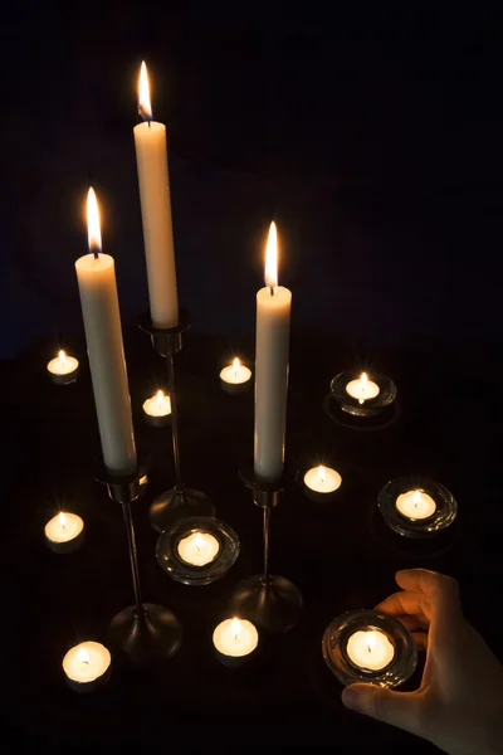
The span of the glass tea light holder at [369, 648] from edge to edge is 71mm.
The range from the camera to the tall white candle at [106, 350] is 718mm.
The glass tea light holder at [369, 648] lies at roughly 823mm from the camera.
The span of the tea light candle at [87, 666] from edge to edge is 39mm.
The breadth of the tall white candle at [106, 350] is about 22mm.
Relative to the camera, the silver candlestick holder at [179, 493] sits at a depth of 955mm.
The depth of the tea light candle at [87, 666] is 821mm.
